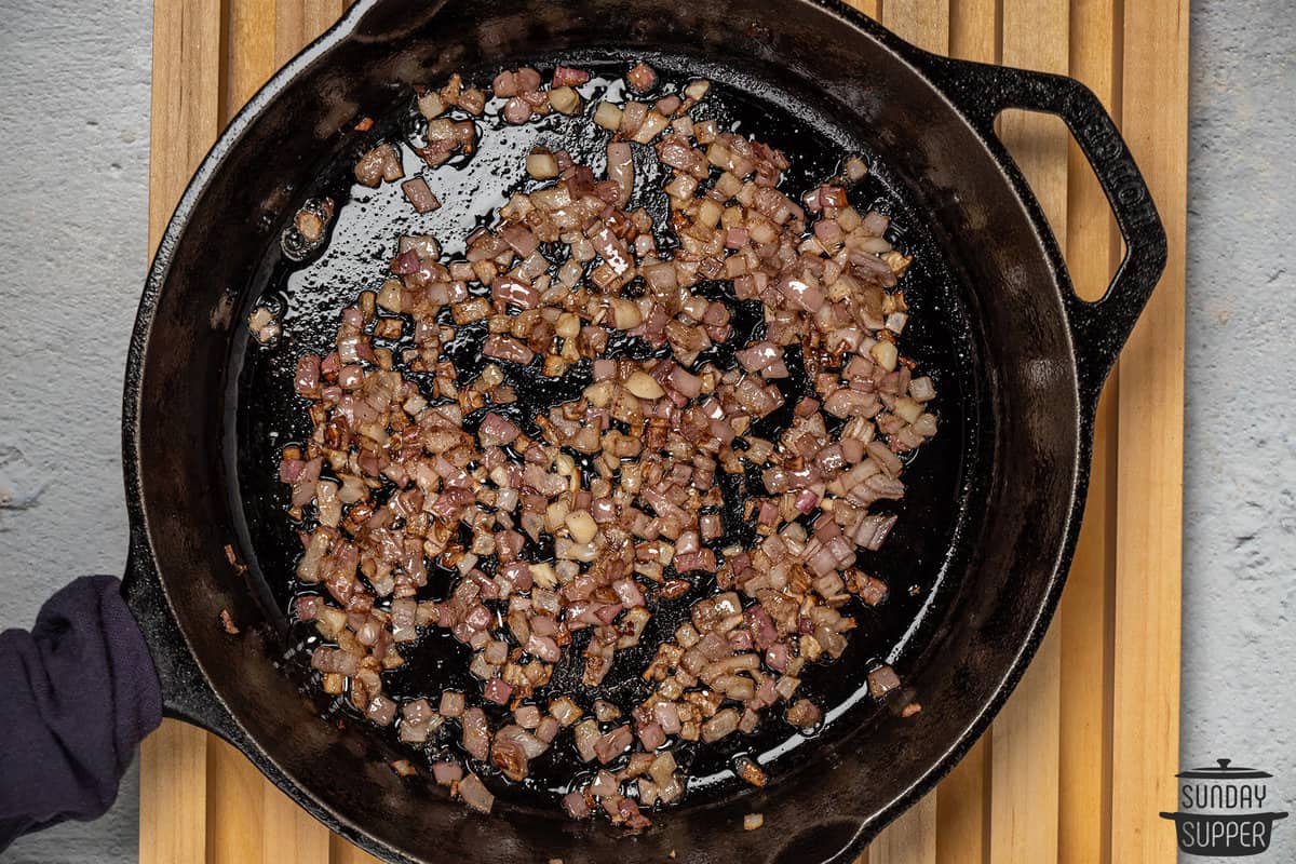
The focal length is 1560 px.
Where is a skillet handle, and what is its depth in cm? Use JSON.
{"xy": [1112, 177], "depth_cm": 50.7}
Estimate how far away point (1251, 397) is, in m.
0.590
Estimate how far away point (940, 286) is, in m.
0.573
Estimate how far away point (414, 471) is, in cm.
55.4
